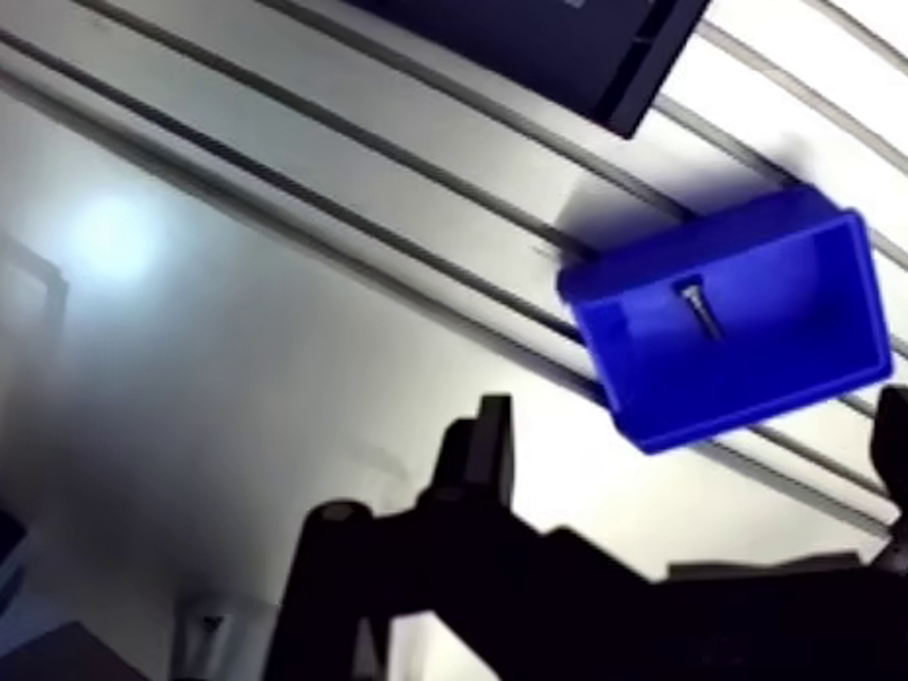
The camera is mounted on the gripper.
Is a left pan the correct fix for the small screw seen at (708, 320) being off-centre? no
With col = 1 - int(2 * x / width), which index would the blue bin seen at (801, 369) get, column 0 or column 1? column 0
If the image were cropped to keep only x < width / 2, would the blue bin seen at (801, 369) be cut out? yes
The small screw seen at (708, 320) lands on which side, right or left, if the image is flipped side-to-side? left
